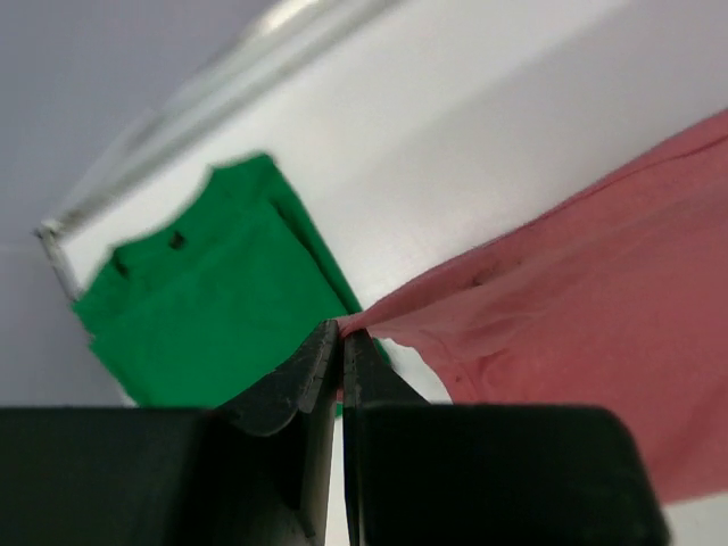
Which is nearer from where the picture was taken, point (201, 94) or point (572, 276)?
point (572, 276)

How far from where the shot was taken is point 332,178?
1.321 feet

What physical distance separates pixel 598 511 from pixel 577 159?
37.0 cm

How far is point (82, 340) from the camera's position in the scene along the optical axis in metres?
0.49

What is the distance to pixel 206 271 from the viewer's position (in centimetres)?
42.6

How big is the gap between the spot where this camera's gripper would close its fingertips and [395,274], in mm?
240

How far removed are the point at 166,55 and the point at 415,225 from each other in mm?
247

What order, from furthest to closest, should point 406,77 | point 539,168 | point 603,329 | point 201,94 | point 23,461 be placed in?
point 201,94 > point 406,77 > point 539,168 > point 603,329 > point 23,461

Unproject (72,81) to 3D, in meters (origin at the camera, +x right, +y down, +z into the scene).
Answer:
(-0.217, -0.150, 0.332)

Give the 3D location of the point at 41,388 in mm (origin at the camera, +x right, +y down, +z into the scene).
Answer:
(-310, 105, 428)

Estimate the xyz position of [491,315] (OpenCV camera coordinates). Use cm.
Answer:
(10.1, 2.7, 34.0)

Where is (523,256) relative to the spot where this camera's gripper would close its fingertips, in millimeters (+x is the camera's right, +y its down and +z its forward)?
(129, -35, 185)

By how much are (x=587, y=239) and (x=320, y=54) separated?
11.13 inches

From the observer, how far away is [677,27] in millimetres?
327

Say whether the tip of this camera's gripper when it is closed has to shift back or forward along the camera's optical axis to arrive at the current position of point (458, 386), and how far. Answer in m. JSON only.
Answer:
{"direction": "forward", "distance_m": 0.215}

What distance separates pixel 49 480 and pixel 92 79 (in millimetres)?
397

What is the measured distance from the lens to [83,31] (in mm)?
301

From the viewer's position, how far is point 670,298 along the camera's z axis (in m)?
0.31

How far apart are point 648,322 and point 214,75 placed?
416 mm

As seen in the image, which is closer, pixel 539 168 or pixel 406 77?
pixel 539 168

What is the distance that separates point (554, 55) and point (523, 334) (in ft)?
0.73

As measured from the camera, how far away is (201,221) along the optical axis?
436 millimetres

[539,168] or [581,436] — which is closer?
[581,436]

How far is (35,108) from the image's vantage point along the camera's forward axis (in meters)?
0.34

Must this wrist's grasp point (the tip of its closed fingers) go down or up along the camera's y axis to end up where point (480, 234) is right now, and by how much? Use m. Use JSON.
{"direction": "up", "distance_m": 0.054}

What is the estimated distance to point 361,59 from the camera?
0.40 metres

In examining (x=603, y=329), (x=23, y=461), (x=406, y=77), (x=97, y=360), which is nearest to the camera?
(x=23, y=461)
